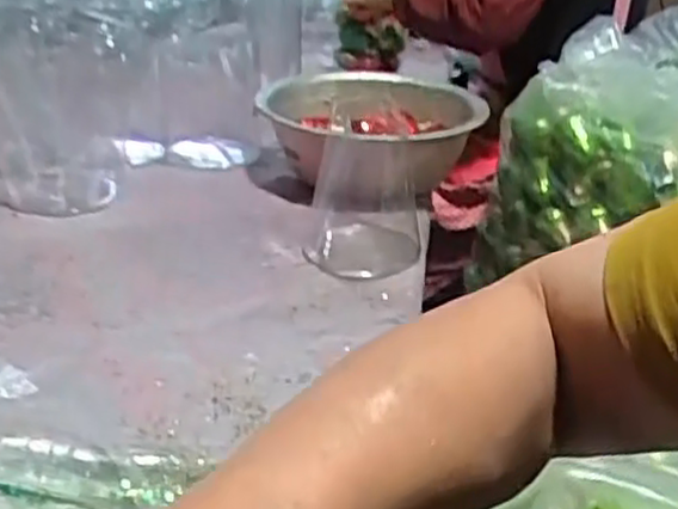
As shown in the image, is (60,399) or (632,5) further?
(632,5)

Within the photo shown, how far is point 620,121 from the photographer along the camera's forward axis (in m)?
0.985

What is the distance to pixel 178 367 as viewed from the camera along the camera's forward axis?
732 mm

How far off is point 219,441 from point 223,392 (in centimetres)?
6.9

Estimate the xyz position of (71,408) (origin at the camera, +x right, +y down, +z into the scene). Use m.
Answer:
(-0.203, 0.117, 0.678)

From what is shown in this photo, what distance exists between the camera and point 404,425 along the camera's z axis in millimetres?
264

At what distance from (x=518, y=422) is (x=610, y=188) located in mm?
708

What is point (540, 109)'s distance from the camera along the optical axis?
110.6 centimetres

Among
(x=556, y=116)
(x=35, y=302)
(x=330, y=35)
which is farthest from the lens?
(x=330, y=35)

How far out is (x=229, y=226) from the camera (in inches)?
40.01

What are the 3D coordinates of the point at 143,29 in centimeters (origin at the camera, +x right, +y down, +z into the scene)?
(-36.4, -42.0, 166.3)

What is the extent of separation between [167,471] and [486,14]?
38.74 inches

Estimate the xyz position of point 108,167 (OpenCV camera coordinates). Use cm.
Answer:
(-29.4, -11.0, 113.5)

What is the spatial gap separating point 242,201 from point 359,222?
0.482ft

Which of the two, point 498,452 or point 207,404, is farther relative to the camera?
point 207,404

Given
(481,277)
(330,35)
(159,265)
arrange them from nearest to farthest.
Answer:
(159,265) → (481,277) → (330,35)

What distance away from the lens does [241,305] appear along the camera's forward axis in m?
0.830

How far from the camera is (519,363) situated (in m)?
0.293

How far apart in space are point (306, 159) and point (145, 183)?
0.214 metres

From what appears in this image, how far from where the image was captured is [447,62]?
1.861 meters

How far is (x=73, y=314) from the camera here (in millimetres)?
804

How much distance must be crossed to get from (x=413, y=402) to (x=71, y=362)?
1.659 ft

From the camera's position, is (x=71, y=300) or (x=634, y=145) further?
(x=634, y=145)
